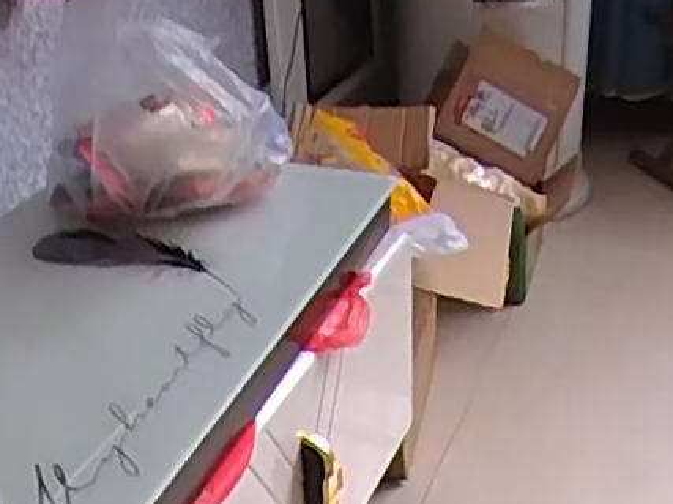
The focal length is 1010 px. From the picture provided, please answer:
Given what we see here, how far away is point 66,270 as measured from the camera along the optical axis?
33.43 inches

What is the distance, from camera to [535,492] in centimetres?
126.0

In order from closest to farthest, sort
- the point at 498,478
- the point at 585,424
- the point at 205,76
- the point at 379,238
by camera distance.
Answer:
the point at 205,76
the point at 379,238
the point at 498,478
the point at 585,424

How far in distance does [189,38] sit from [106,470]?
1.231 ft

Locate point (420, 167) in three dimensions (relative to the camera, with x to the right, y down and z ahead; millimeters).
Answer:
(118, -119, 1425)

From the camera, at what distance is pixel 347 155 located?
4.094 feet

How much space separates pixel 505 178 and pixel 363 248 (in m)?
0.55

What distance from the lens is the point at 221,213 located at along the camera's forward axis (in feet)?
3.10

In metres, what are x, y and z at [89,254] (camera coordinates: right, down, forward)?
(-0.212, 0.002, 0.873)

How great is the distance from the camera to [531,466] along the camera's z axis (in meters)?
1.30

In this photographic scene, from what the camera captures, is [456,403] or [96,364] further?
[456,403]

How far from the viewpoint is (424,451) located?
1.22m

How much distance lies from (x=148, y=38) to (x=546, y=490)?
780 mm

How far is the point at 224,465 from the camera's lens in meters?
0.68

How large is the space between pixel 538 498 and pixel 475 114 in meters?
0.61

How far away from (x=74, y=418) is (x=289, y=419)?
19.7cm

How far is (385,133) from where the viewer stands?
4.664 ft

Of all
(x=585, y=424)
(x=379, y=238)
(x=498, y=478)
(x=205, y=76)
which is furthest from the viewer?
(x=585, y=424)

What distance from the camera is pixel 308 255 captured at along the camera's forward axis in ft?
3.16

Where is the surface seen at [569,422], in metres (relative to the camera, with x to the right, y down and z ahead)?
(0.334, 0.244, 1.418)

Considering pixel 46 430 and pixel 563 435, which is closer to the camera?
pixel 46 430

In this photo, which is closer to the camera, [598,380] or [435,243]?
[435,243]

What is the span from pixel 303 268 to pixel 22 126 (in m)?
0.36
